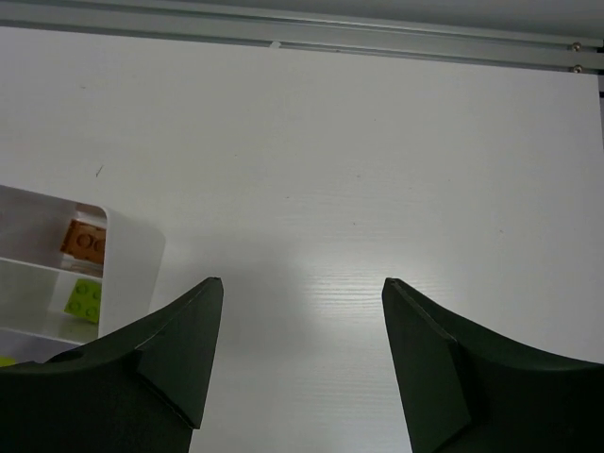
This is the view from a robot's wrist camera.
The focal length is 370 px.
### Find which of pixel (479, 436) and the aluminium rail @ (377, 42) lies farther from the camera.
That would be the aluminium rail @ (377, 42).

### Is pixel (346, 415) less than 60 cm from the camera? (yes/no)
Yes

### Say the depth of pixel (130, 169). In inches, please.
The camera is 14.8 in from pixel (130, 169).

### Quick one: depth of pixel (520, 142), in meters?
I'd estimate 0.414 m.

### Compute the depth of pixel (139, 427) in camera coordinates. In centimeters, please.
I'd estimate 7.5 cm.

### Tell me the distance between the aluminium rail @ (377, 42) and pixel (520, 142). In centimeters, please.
I get 19.6 cm.

